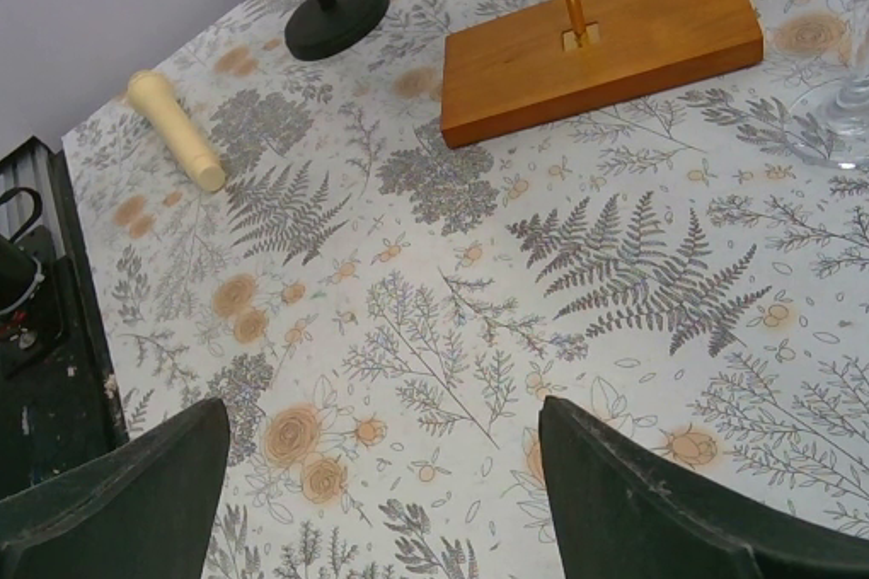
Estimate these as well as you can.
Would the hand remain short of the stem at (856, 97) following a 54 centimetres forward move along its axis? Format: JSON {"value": false}
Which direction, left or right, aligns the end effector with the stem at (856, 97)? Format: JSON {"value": "right"}
